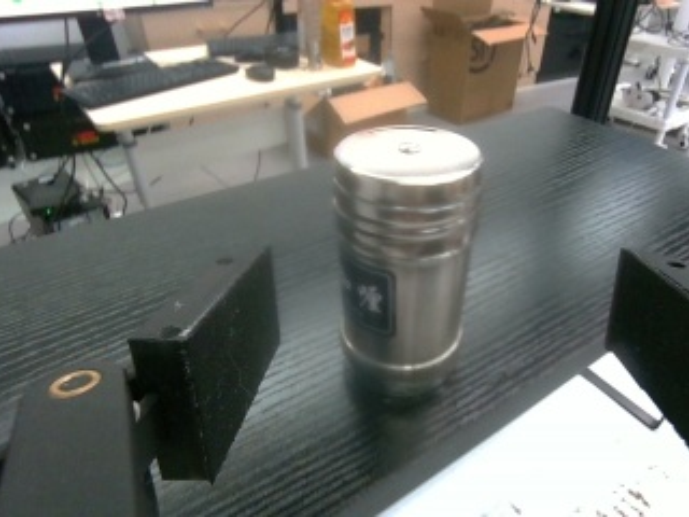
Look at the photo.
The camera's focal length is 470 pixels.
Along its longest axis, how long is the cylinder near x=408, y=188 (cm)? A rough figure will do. ~8 centimeters
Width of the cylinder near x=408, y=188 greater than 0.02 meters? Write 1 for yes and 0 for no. 1
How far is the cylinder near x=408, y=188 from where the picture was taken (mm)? ~113 millimeters
